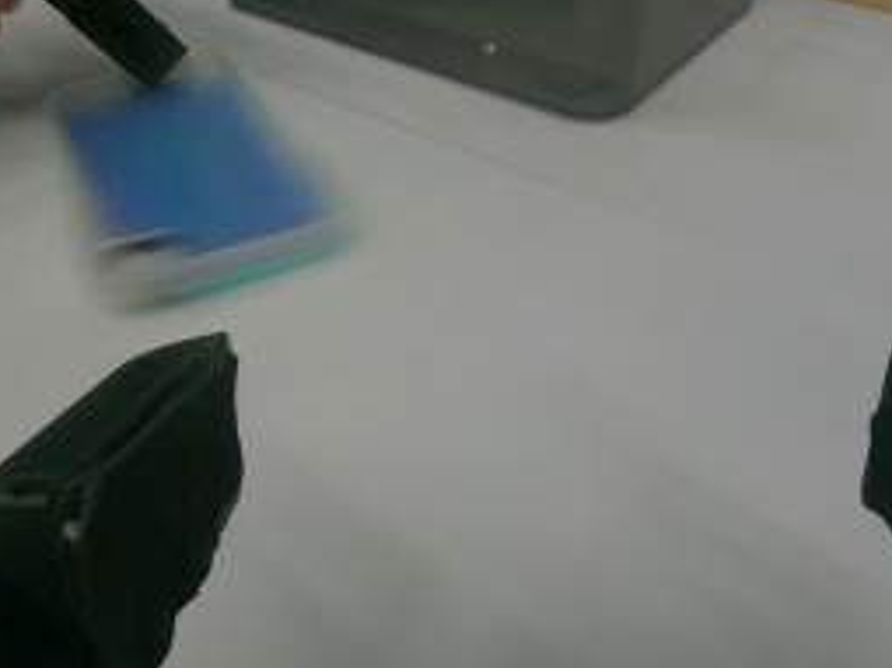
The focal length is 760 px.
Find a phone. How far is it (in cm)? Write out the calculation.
Pixel: (215, 218)
Edges: (90, 203), (287, 153)
Apparent span = √((287 − 90)² + (203 − 153)²) = 203 px
Real span ≈ 6.9 cm
Distance = focal length × real span / apparent span = 760 × 6.9 / 203 = 25.8 cm
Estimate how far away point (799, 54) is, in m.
0.340
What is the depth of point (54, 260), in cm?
23.6
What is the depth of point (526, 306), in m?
0.220
